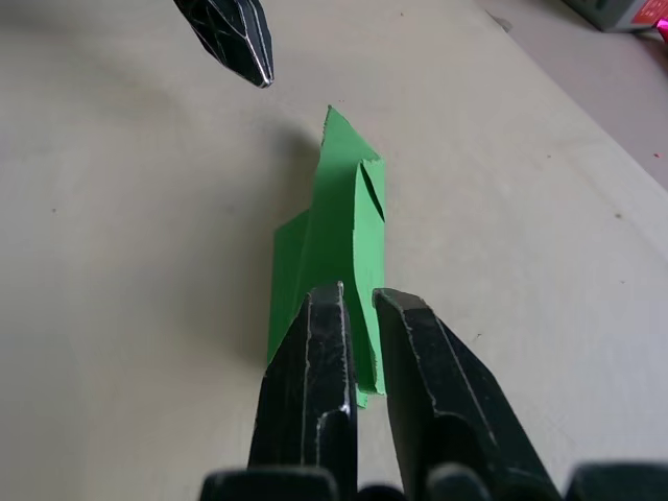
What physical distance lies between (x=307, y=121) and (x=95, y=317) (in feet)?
0.464

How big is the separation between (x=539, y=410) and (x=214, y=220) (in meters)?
0.149

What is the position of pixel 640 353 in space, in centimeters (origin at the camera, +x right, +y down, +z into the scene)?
(13.4, 4.6, 17.7)

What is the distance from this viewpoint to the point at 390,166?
21.6 cm

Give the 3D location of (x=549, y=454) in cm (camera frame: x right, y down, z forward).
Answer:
(7.8, 7.5, 14.7)

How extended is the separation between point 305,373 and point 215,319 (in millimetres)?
91

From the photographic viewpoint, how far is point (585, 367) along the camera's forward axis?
0.552ft

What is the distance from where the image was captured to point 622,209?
0.227 m

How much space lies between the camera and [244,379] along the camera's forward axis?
0.449ft

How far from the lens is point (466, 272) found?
0.615 feet

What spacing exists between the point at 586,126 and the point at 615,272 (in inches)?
4.49

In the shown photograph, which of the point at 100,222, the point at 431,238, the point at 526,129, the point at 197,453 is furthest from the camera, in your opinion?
the point at 526,129

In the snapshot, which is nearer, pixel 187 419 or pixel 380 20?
pixel 187 419

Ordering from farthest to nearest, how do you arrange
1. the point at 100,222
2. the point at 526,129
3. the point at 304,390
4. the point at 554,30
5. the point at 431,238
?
the point at 554,30 → the point at 526,129 → the point at 431,238 → the point at 100,222 → the point at 304,390

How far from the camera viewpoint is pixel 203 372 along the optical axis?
13.5 centimetres

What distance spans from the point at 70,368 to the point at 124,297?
2.8 centimetres

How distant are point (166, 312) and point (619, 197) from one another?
24.5cm

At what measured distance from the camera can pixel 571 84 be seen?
0.292 m

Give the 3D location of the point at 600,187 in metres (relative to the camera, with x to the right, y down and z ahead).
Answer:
(0.153, -0.035, 0.233)

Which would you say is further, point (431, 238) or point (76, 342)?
point (431, 238)

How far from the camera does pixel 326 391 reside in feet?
0.196

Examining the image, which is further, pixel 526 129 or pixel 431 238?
pixel 526 129

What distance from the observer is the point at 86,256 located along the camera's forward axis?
0.148 meters
